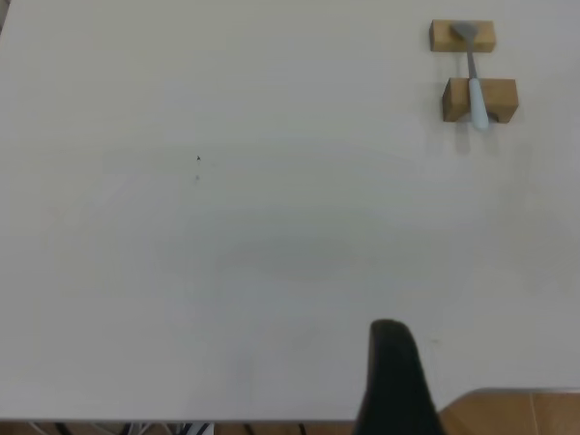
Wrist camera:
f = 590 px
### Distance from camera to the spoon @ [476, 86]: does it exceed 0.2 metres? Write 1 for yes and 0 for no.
1

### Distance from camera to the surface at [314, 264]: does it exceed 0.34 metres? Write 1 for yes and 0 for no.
1

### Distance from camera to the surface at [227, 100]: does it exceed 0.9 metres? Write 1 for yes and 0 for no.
0

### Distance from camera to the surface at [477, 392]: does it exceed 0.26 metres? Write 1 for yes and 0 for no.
1

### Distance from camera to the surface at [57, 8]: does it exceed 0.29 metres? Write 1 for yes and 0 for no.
1

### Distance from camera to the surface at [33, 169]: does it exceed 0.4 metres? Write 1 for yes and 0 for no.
1

